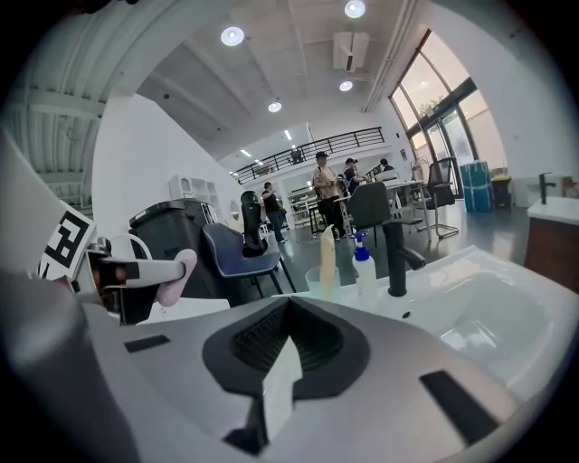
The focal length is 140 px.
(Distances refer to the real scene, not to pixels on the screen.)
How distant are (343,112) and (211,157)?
5.12 meters

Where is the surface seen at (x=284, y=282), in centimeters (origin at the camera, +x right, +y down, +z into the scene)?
(-4.7, 56.5, 141.2)

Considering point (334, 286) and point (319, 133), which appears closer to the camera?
point (334, 286)

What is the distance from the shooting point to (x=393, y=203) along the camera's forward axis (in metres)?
1.47

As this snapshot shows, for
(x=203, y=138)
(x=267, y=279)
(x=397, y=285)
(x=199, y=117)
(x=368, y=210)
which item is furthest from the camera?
(x=203, y=138)

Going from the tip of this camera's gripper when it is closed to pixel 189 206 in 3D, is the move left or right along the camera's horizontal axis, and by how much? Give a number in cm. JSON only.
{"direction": "left", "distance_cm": 68.5}

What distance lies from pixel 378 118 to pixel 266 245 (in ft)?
20.95

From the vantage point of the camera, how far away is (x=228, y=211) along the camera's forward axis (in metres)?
3.15

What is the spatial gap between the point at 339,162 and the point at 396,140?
2.29m

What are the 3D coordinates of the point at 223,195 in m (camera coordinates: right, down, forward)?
(-1.605, -0.851, 3.131)

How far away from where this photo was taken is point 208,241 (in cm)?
83.2

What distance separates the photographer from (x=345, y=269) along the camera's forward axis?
4.401ft

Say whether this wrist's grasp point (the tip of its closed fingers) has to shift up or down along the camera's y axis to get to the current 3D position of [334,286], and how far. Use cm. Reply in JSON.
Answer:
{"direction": "down", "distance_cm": 6.1}

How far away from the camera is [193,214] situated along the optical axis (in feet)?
2.72

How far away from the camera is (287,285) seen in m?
1.34

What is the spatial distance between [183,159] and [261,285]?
9.022 ft

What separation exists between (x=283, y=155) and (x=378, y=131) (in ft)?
13.40

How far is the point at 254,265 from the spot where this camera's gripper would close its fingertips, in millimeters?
902

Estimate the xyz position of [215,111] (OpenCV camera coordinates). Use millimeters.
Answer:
(-2846, -4621, 3927)

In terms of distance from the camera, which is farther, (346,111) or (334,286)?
(346,111)

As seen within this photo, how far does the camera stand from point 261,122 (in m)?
4.61

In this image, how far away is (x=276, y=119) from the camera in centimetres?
455.3

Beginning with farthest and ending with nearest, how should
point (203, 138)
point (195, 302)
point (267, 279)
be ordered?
point (203, 138) > point (267, 279) > point (195, 302)

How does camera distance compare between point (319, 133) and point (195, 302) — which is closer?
point (195, 302)

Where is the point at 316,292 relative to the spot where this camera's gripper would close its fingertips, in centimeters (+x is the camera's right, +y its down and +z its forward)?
(6.3, 7.5, 15.5)

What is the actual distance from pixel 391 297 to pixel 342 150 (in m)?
5.67

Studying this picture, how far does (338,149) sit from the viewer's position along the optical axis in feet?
15.58
